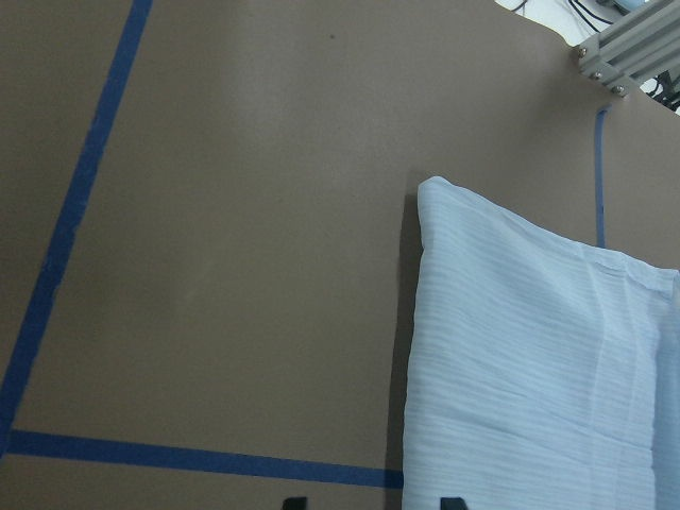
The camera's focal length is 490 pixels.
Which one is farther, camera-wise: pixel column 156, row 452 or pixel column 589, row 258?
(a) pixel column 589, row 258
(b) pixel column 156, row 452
(a)
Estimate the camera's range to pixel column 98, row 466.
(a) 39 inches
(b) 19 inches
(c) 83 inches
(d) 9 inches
(d)
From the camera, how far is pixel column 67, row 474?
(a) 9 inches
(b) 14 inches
(a)
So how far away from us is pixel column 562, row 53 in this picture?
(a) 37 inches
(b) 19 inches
(b)
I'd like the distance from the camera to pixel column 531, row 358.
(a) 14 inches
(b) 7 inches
(a)
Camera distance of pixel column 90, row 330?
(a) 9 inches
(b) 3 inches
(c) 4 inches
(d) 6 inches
(a)
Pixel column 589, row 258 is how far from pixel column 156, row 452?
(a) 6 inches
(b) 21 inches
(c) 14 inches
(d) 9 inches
(c)
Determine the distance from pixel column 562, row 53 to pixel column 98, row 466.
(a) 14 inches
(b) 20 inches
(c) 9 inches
(b)
